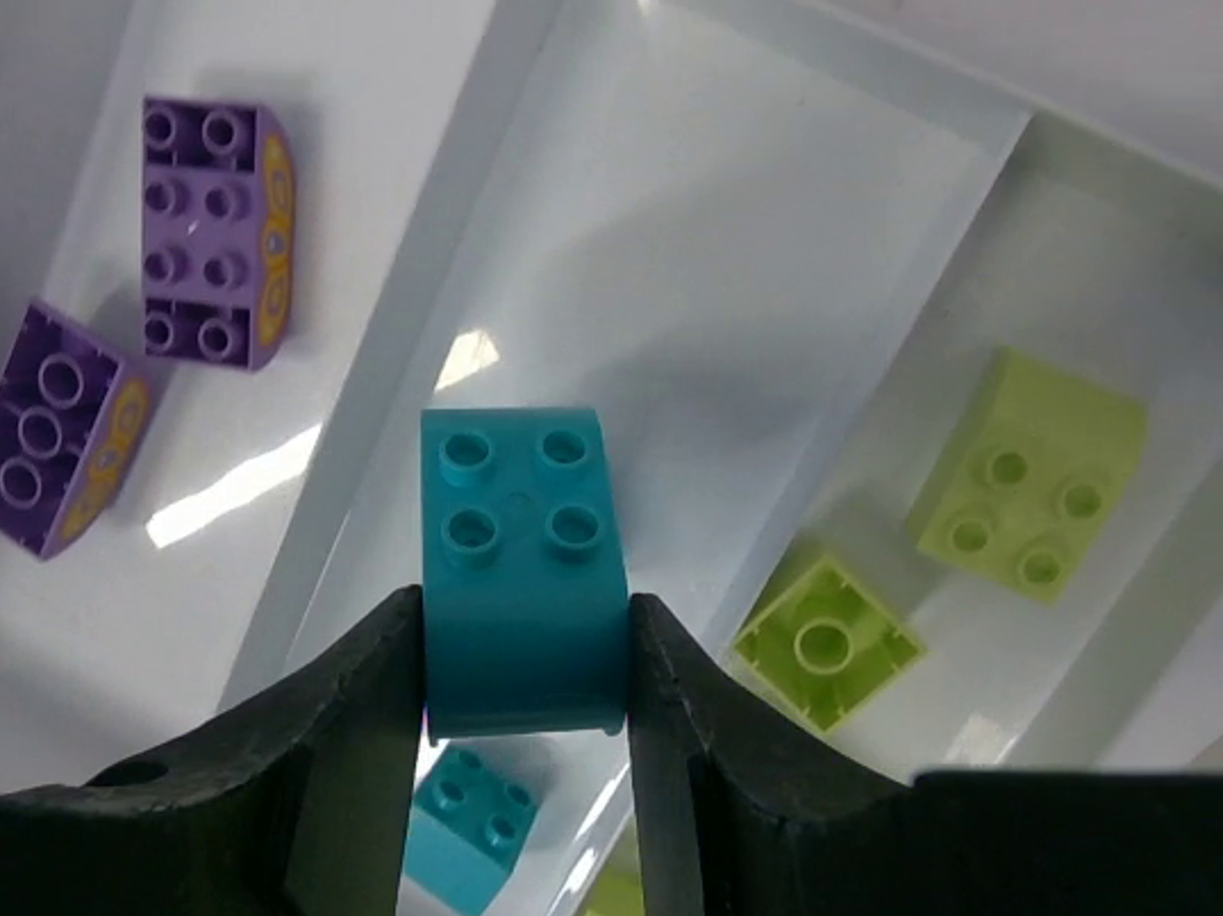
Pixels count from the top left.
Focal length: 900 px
If the purple lego near (214,157) were pushed a little toward the right edge of the frame, would it get farther from the centre?
[a] yes [b] no
[b] no
Which would survive longer if the image were gradually cropped from the left: the teal lego near (523,548) or the purple lego near (214,157)?
[a] the teal lego [b] the purple lego
[a] the teal lego
Cutting away the image from the top down, is the teal lego near (523,548) gone before the purple lego near (214,157)?
[a] no [b] yes
[a] no
